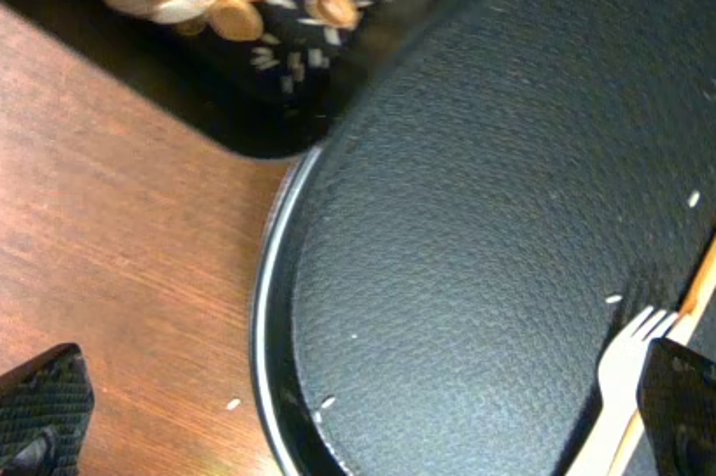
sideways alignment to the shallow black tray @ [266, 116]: 3.6 cm to the left
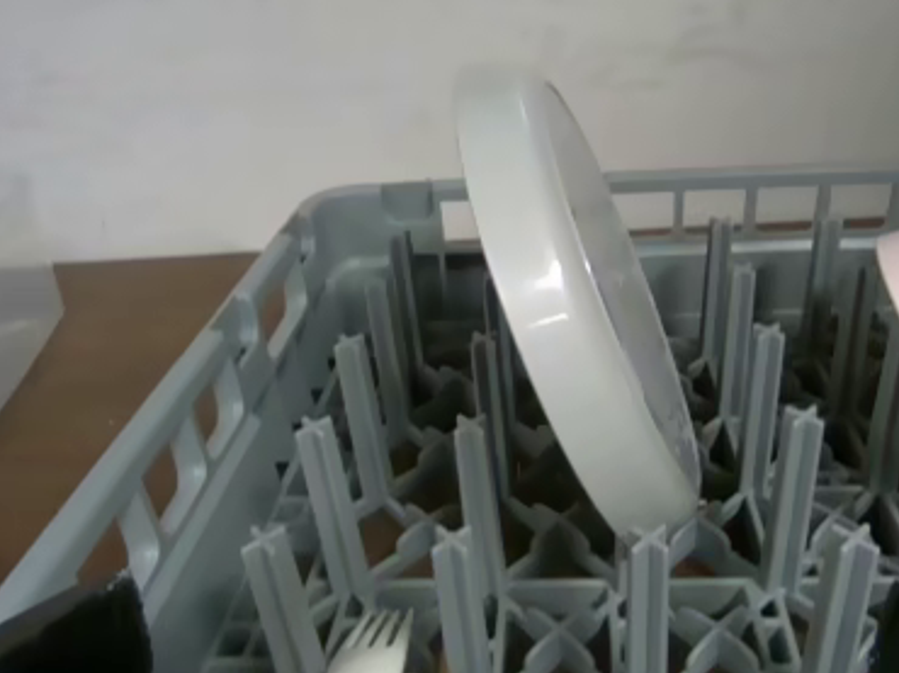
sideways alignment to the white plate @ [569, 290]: 1.4 cm to the right
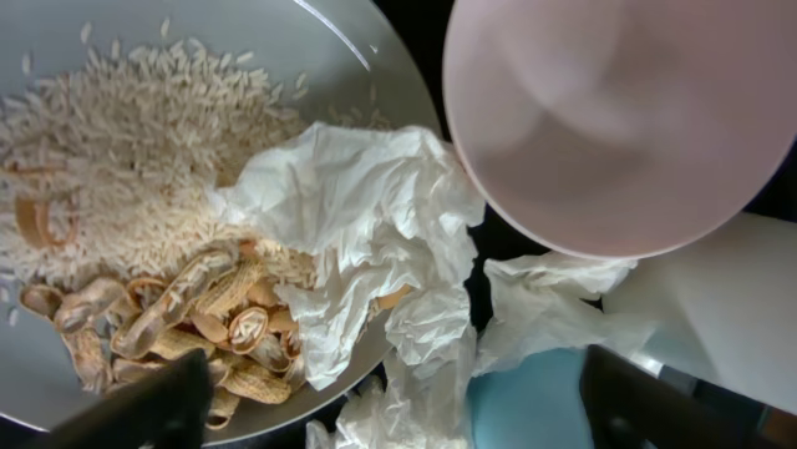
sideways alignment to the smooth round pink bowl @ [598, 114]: 8.6 cm to the right
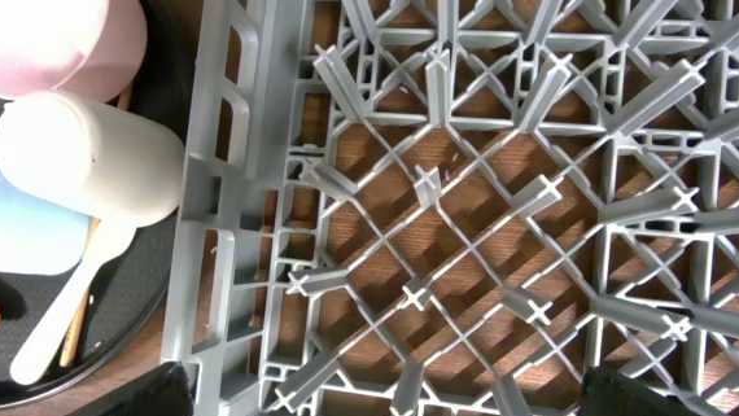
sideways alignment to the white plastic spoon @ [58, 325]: 23.6 cm to the left
